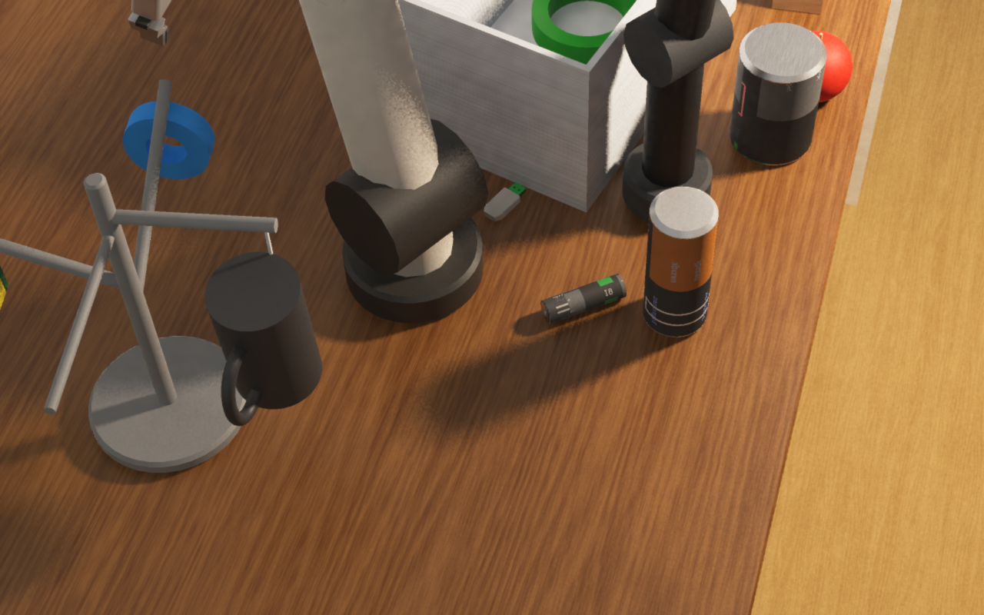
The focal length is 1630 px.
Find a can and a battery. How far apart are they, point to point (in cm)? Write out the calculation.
Can: at (776, 93), depth ≈ 138.0 cm
Battery: at (583, 298), depth ≈ 134.6 cm
Difference in the image plane ≈ 24.1 cm
Depth difference = 138.0 - 134.6 = 3.4 cm
Distance = √(difference in the image plane² + depth difference²) = √(24.1² + 3.4²) = 24.3 cm
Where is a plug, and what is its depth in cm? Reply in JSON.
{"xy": [503, 202], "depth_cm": 142.7}
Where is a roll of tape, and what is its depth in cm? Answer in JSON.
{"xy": [177, 128], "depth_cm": 124.3}
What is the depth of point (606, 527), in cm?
123.4
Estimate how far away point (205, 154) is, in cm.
126.3
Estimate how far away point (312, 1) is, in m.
1.161
